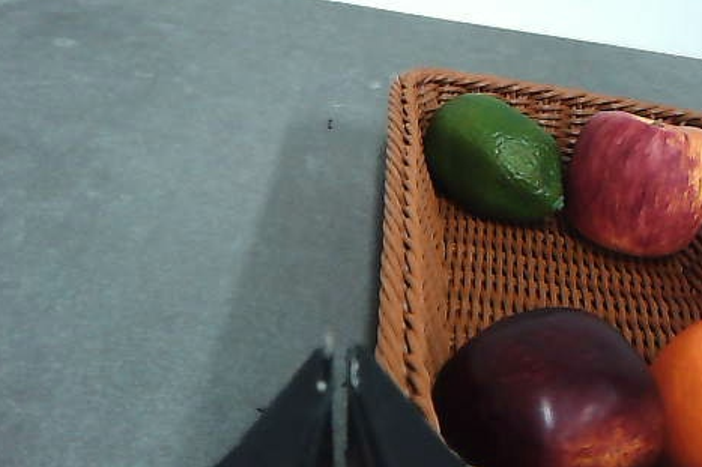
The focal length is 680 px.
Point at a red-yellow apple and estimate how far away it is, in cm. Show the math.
Pixel: (644, 174)
Opposite edges: (627, 252), (655, 121)
Apparent size = √((655 − 627)² + (252 − 121)²) = 134 px
Real size ≈ 6.5 cm
Distance = focal length × real size / apparent size = 680 × 6.5 / 134 = 33.0 cm
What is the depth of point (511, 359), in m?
0.207
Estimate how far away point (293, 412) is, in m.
0.099
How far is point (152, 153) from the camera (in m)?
0.405
